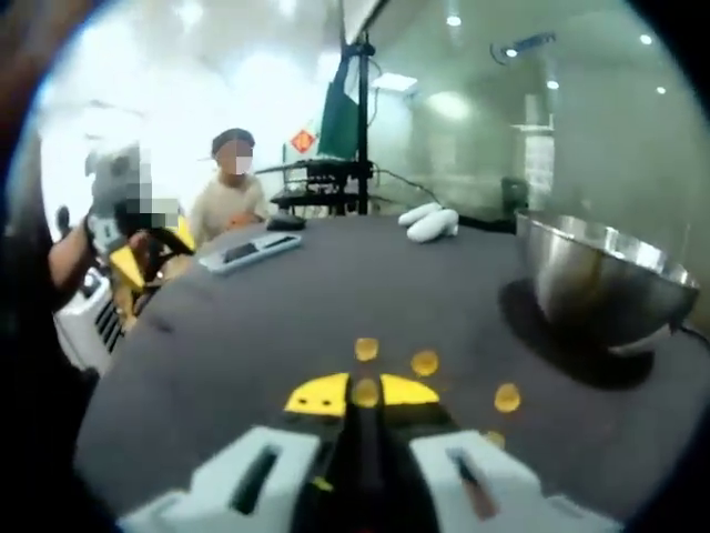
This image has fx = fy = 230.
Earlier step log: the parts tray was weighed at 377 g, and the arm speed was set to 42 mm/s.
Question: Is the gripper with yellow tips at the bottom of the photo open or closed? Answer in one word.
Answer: Open

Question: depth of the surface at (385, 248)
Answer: 359 mm

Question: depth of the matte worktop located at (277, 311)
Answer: 193 mm

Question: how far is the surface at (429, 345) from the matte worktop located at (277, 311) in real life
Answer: 130 mm

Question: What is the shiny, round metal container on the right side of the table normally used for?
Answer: Holding or mixing food

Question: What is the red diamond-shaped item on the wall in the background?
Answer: A red paper decoration

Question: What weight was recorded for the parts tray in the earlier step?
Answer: The parts tray was weighed at 377 g.

